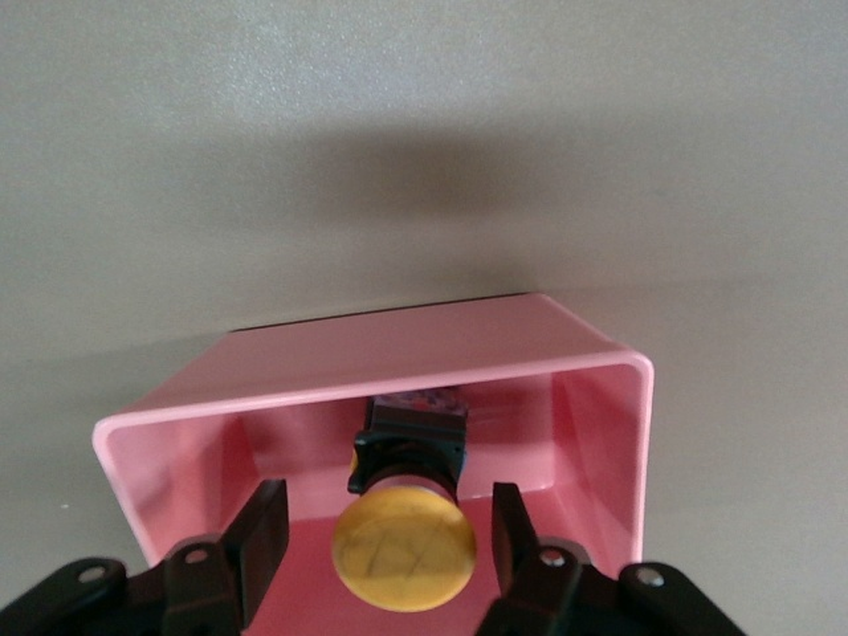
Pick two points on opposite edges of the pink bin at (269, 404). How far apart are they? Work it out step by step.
Physical size ≈ 14.3 cm
Opposite edges: (123, 510), (647, 446)
Apparent size = sqrt((647 - 123)^2 + (510 - 446)^2) = 528 px
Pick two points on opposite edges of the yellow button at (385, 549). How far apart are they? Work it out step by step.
Physical size ≈ 3.7 cm
Opposite edges: (333, 549), (475, 549)
Apparent size = 475 - 333 = 142 px
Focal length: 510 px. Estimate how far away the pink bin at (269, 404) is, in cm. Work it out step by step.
Depth = focal length * physical size / apparent size = 510 * 14.3 / 528 = 13.8 cm
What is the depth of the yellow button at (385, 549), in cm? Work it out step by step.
Depth = focal length * physical size / apparent size = 510 * 3.7 / 142 = 13.3 cm
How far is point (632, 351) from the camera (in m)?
0.129
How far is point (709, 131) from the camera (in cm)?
17.6
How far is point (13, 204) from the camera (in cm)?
17.4
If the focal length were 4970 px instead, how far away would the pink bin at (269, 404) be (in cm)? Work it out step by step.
Depth = focal length * physical size / apparent size = 4970 * 14.3 / 528 = 134.6 cm
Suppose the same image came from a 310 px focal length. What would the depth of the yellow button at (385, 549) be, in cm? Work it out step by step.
Depth = focal length * physical size / apparent size = 310 * 3.7 / 142 = 8.1 cm
